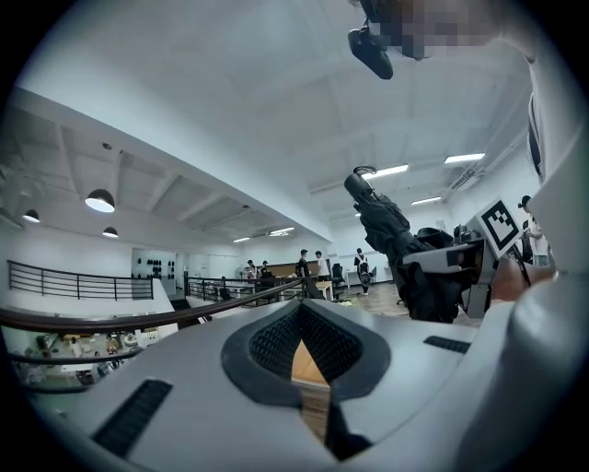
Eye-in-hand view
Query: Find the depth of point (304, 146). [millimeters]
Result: 2834 mm
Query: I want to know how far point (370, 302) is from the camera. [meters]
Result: 3.461 m
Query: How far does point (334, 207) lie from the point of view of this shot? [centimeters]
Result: 580.7 cm
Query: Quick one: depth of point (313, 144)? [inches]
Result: 110.0 in
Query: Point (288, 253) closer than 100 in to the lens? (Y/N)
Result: N
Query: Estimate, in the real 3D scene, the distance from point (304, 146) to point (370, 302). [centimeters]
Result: 448.1 cm
